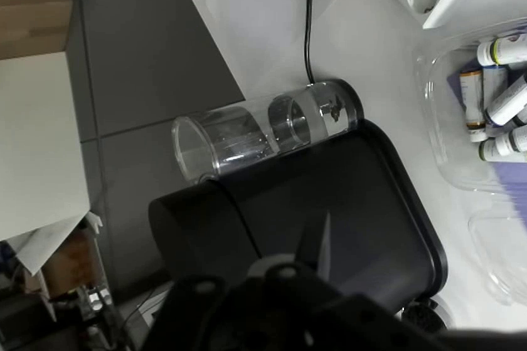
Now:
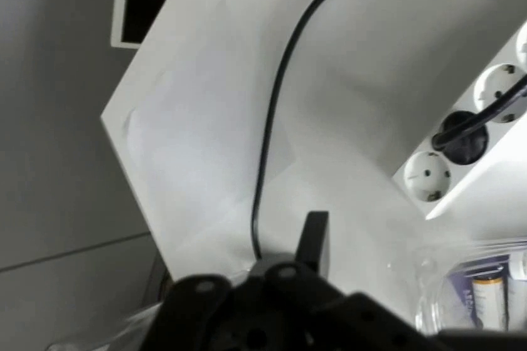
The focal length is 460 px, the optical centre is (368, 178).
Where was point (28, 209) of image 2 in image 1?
[136, 80]
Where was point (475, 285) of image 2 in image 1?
[461, 78]
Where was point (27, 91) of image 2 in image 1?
out of view
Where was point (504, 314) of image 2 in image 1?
[481, 98]
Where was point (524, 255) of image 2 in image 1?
[487, 44]
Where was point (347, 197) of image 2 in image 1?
[372, 25]
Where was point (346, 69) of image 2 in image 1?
out of view
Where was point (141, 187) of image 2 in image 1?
[221, 40]
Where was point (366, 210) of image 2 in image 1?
[387, 34]
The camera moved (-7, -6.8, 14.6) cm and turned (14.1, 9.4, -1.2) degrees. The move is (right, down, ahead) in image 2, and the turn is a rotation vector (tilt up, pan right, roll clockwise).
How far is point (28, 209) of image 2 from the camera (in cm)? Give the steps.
Same point in image 1: (136, 80)
Lens distortion: small
With the camera's turn undone = (136, 80) rotated by (-14.1, -9.4, 1.2) degrees = (40, 185)
Disparity in y = 185 − 209 = -24 px
Pixels from centre = 185 − 178 = 7 px
Depth = (focal length × move down − pixels from centre × move ahead) / disparity = (460 × (-6.8) − 7 × 14.6) / (-24) = (-3128 − 102.2) / (-24) = -3230.2 / (-24) = 134.6 cm
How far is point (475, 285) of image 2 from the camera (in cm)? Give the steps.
Same point in image 1: (461, 78)
Lens distortion: small
With the camera's turn undone = (461, 78) rotated by (-14.1, -9.4, 1.2) degrees = (384, 195)
Disparity in x = 384 − 475 = -91 px
Pixels from centre = 384 − 368 = 16 px
Depth = (focal length × move right − pixels from centre × move ahead) / disparity = (460 × (-7) − 16 × 14.6) / (-91) = (-3220 − 233.6) / (-91) = -3453.6 / (-91) = 38.0 cm
